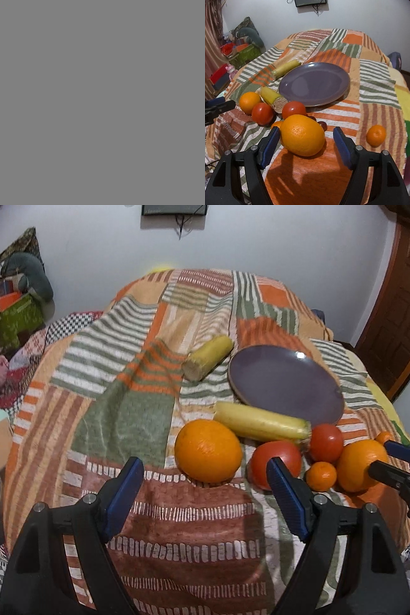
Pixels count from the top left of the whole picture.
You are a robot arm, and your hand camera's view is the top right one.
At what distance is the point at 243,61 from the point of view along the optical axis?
115.0 cm

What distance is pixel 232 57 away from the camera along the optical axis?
109.4 cm

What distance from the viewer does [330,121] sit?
0.18 m

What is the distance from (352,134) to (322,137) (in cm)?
7.3

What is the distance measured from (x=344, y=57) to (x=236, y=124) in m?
0.45

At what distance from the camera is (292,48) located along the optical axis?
47.7 cm

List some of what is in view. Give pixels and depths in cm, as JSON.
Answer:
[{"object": "purple plate", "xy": [314, 84], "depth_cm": 26.0}, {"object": "mandarin", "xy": [376, 135], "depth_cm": 12.4}]

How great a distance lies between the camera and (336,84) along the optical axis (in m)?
0.24

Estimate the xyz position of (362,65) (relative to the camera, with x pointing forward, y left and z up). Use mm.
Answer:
(286, -192, 133)

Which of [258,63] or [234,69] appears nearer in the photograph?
[258,63]

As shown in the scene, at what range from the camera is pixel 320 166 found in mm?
116

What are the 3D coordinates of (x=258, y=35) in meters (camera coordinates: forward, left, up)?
(1.191, 0.800, 1.120)

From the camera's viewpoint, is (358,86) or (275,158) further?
(358,86)

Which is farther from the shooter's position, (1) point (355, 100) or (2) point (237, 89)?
(2) point (237, 89)

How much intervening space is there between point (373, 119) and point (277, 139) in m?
0.18

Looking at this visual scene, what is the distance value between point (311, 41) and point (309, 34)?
0.299 feet

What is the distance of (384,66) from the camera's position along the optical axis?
27.6 cm

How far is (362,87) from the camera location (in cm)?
22.6
